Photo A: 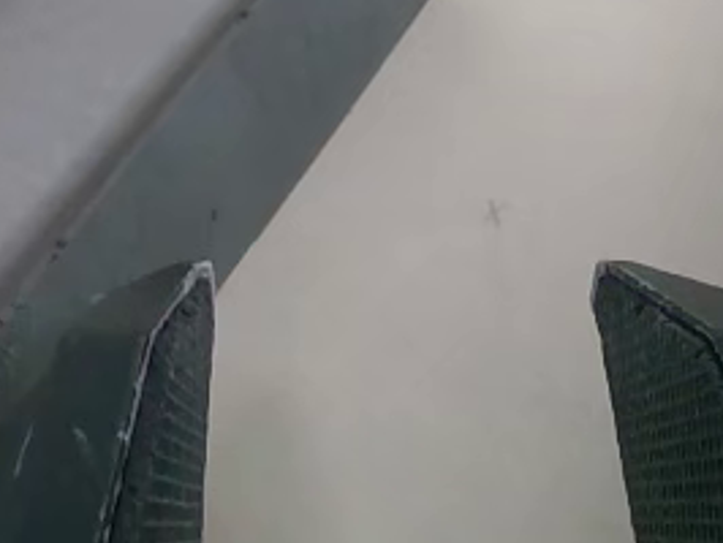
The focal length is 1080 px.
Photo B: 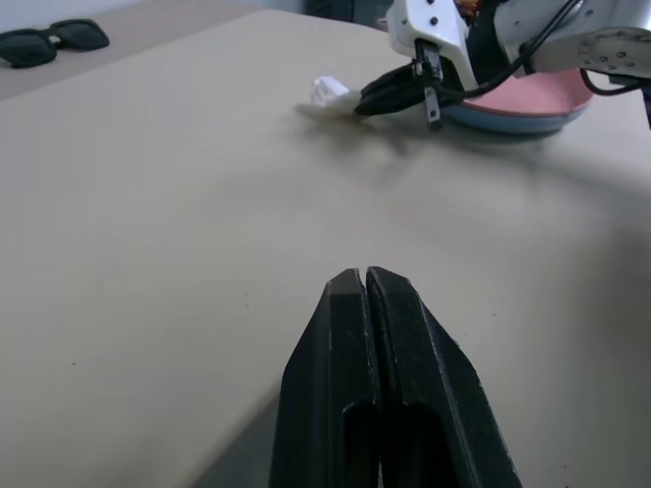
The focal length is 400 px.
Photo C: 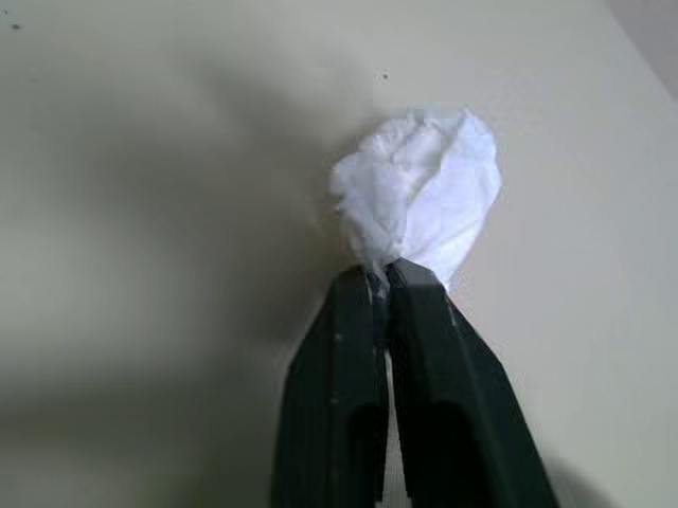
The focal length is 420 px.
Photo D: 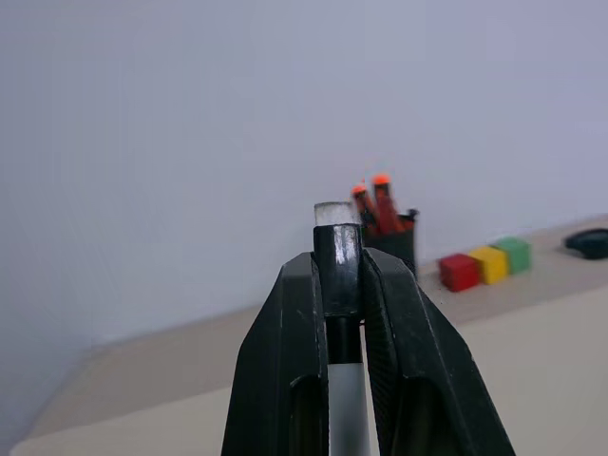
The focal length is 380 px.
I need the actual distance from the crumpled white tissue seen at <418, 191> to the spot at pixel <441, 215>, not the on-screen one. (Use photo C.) 0.9 centimetres
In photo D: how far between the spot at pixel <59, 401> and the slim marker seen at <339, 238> 57.4 centimetres
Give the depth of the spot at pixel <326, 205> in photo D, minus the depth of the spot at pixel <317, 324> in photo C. 3.4 centimetres
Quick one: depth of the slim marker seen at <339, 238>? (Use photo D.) 9.7 centimetres
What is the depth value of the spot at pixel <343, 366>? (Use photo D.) 9.1 centimetres
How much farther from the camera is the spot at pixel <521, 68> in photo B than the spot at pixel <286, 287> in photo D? 23.6 centimetres
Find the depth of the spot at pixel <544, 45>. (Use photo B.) 29.3 centimetres
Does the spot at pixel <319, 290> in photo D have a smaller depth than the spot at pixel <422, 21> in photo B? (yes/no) yes
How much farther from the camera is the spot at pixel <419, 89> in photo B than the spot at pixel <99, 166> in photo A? 17.0 centimetres
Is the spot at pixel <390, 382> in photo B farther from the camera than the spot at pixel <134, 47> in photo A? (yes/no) no
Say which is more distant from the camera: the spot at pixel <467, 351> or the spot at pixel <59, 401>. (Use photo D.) the spot at pixel <59, 401>
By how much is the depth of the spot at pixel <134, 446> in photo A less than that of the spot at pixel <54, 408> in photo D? 41.9 centimetres
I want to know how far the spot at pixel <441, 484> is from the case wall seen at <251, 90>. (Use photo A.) 5.8 centimetres
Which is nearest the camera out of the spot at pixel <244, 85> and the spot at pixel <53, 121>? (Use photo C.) the spot at pixel <53, 121>
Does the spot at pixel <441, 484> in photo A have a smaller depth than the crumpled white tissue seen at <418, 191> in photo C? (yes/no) no
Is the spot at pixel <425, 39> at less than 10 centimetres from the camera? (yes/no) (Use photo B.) no
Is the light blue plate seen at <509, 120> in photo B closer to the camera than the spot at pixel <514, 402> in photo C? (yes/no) no
